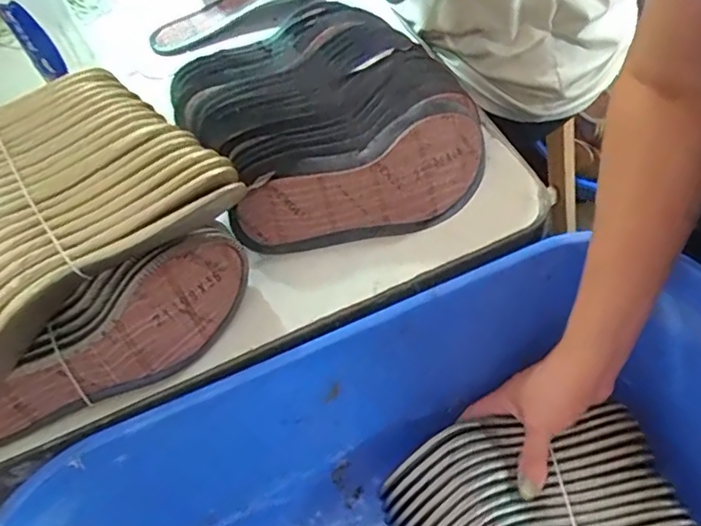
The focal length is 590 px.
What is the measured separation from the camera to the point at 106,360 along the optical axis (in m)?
0.441

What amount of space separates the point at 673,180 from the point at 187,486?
0.430 m

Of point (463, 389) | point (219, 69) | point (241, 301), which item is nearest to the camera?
point (241, 301)

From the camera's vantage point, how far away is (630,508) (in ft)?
1.459

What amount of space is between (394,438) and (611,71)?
52.1 cm

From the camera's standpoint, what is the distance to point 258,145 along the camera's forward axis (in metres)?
0.514

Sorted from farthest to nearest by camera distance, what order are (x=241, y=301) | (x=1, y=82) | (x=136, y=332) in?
1. (x=1, y=82)
2. (x=241, y=301)
3. (x=136, y=332)

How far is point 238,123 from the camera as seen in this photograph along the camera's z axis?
0.539m

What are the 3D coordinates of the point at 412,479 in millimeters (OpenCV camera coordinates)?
(53, 174, 482)

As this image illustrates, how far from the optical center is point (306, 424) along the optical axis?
50.1 cm

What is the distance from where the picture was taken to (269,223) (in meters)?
0.496

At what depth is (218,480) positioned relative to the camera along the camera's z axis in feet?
1.644

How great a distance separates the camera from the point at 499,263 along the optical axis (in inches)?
18.94

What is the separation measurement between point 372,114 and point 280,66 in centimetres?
13.0

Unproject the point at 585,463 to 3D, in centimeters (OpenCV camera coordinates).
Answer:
(19.5, 16.5, 47.4)

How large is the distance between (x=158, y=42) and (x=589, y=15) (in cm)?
49.4

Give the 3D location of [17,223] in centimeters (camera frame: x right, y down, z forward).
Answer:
(-21.2, -2.7, 41.3)

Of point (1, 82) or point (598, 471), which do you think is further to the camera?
point (1, 82)

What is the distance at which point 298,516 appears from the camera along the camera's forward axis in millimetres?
550

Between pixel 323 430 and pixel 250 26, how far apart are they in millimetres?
475

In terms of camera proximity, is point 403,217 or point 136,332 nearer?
point 136,332

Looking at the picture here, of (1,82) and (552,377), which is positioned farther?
(1,82)

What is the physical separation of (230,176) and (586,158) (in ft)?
3.178
